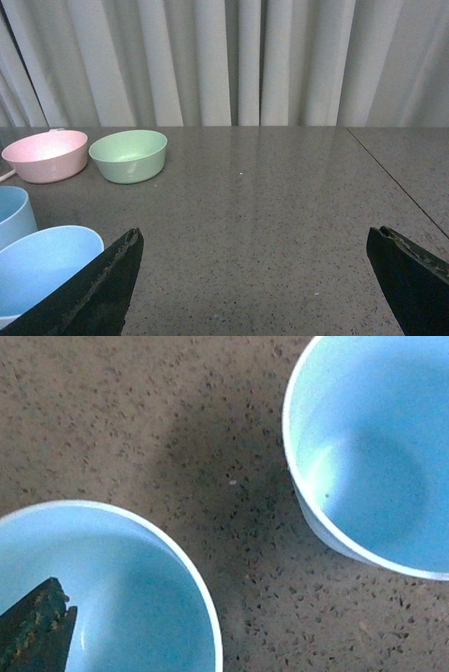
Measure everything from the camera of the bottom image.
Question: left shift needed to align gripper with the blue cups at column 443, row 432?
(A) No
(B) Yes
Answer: (A) No

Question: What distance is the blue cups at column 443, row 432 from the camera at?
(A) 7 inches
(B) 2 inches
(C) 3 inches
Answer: (A) 7 inches

